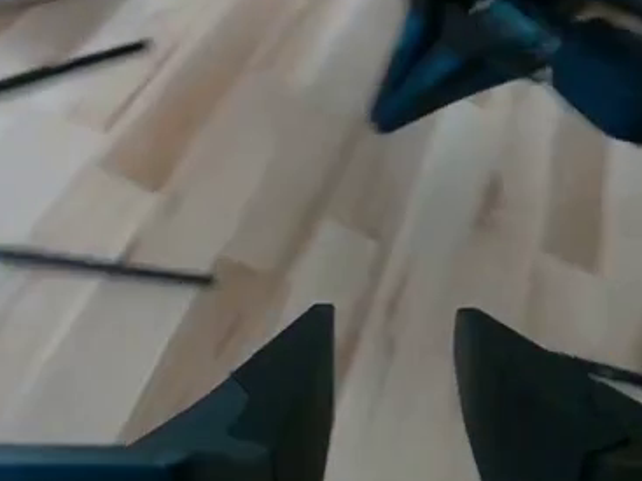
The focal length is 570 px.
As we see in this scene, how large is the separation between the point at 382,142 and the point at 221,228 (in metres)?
0.124

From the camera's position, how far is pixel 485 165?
381 mm

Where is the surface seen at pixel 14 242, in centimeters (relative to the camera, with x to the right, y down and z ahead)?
(-15.1, 0.1, 28.8)

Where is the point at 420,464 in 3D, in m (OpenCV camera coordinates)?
(0.049, 0.109, 0.274)

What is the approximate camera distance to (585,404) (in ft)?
0.219

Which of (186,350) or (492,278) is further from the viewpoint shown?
(492,278)

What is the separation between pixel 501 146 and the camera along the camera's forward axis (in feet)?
1.290

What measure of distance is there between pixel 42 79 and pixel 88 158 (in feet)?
0.206

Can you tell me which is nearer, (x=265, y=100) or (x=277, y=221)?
(x=277, y=221)

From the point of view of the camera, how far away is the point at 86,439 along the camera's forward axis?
251mm

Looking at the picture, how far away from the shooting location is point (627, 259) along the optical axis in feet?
1.200

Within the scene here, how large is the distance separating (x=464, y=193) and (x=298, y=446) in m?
0.318

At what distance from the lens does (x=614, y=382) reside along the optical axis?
318mm

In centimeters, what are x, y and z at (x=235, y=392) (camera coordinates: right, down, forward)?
(-1.0, 1.9, 7.0)

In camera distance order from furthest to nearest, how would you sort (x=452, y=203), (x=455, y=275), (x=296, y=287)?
(x=452, y=203), (x=455, y=275), (x=296, y=287)

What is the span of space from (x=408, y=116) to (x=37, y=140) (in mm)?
203

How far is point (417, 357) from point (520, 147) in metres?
0.184

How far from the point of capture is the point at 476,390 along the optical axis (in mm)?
91

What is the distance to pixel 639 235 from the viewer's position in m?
0.379

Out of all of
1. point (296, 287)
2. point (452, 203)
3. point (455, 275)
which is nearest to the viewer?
point (296, 287)

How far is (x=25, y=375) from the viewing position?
0.849 ft

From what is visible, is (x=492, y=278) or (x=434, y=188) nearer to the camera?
(x=492, y=278)

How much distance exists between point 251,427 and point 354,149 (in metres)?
0.313
